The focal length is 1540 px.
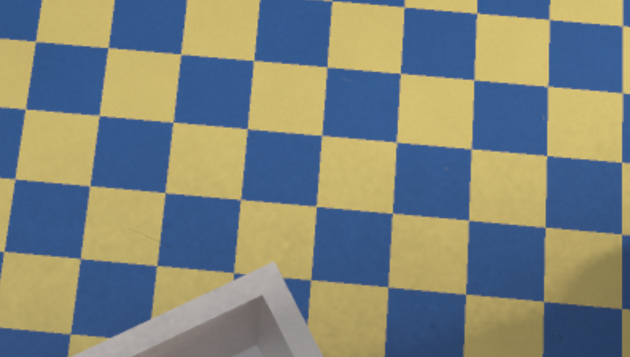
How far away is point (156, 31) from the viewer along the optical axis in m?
0.621

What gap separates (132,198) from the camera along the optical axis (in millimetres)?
597

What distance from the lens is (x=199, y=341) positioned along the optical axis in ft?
1.732

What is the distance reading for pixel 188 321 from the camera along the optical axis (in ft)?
1.658

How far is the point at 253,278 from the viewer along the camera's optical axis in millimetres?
512

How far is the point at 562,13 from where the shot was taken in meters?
0.634

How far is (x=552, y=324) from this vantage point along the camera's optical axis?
23.25 inches

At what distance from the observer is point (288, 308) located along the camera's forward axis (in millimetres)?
509

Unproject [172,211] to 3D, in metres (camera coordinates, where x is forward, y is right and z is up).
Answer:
(0.596, -0.055, -0.013)

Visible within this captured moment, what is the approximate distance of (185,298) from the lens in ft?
1.919
